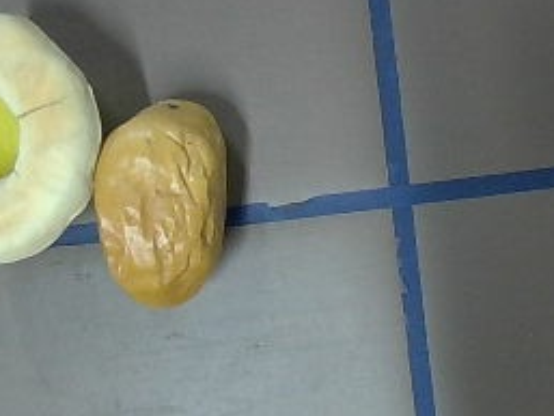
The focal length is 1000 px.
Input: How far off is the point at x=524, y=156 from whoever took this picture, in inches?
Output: Approx. 18.0 in.
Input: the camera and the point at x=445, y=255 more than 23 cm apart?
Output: Yes.
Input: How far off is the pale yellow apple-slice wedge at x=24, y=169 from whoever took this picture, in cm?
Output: Approx. 42.6 cm.
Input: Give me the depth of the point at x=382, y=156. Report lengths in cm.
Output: Approx. 46.5 cm.
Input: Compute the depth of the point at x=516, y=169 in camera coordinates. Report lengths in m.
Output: Approx. 0.458 m.
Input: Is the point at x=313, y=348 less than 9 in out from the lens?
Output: No.
